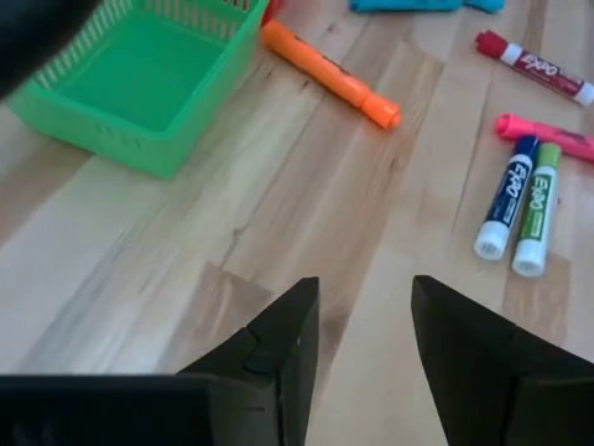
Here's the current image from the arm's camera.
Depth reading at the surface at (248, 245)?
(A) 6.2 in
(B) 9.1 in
(B) 9.1 in
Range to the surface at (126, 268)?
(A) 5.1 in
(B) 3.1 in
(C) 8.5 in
(C) 8.5 in
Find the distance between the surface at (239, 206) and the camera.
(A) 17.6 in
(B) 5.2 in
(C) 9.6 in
(C) 9.6 in
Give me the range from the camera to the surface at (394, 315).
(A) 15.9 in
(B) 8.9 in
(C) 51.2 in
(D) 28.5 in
(B) 8.9 in
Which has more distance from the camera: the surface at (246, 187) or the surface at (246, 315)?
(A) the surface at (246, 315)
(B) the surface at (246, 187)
(B) the surface at (246, 187)
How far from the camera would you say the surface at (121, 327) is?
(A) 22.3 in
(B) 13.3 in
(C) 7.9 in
(C) 7.9 in
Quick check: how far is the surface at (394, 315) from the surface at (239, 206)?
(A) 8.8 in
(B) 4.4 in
(B) 4.4 in
